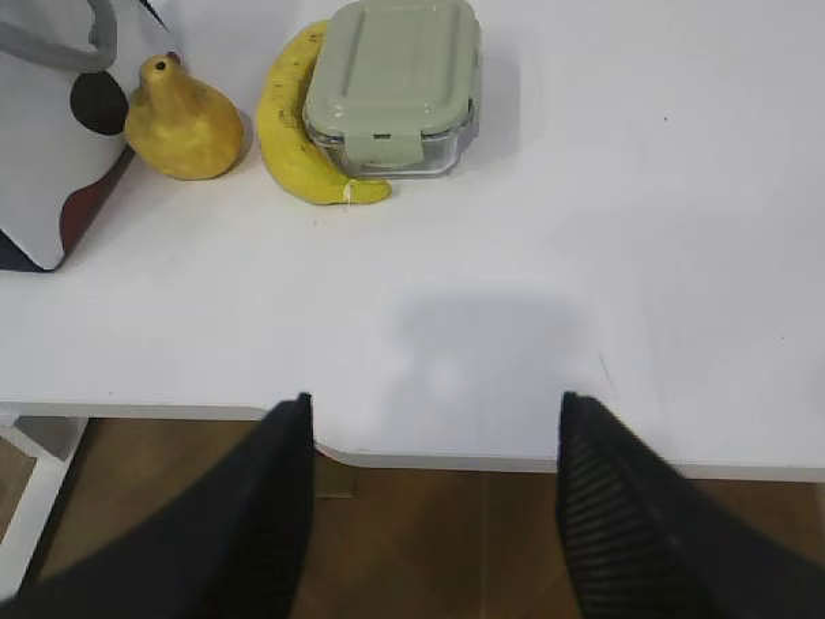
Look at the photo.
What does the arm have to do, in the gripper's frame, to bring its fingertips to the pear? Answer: left by 15.0 cm, up by 0.1 cm, forward by 33.8 cm
